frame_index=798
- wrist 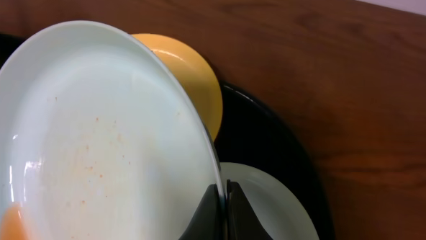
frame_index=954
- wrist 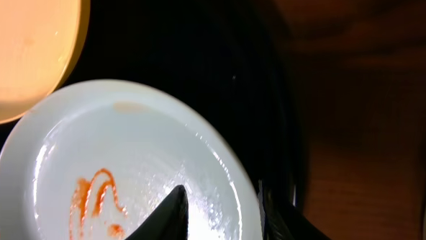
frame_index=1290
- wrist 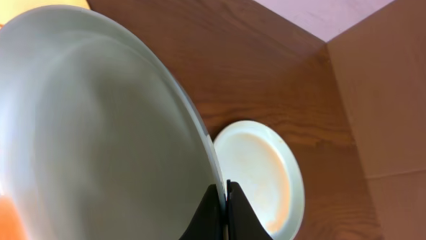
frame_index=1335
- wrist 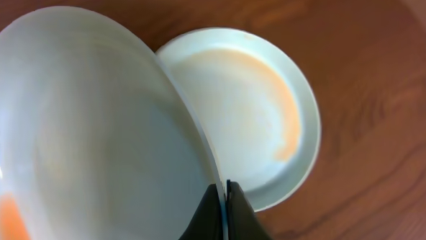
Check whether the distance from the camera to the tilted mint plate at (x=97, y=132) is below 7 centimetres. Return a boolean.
false
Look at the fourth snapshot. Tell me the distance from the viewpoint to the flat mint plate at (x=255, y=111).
about 25 centimetres
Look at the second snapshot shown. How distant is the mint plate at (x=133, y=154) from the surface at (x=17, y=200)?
about 10 centimetres
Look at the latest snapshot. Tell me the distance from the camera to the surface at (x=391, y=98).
about 31 centimetres
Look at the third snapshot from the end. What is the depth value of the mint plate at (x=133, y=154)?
about 15 centimetres
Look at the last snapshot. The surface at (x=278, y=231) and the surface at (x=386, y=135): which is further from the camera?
the surface at (x=386, y=135)
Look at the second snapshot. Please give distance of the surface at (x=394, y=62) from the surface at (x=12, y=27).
about 24 centimetres
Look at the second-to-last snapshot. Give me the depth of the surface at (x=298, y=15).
about 61 centimetres
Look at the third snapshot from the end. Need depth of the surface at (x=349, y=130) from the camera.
about 13 centimetres
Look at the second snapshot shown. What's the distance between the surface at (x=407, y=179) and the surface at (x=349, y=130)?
about 4 centimetres
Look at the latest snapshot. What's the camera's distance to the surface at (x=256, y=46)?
about 26 centimetres
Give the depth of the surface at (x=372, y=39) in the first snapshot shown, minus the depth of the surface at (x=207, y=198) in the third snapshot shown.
32 centimetres
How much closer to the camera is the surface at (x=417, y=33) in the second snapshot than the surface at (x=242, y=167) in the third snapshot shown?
24 centimetres
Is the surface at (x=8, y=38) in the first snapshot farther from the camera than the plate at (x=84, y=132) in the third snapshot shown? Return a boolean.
true
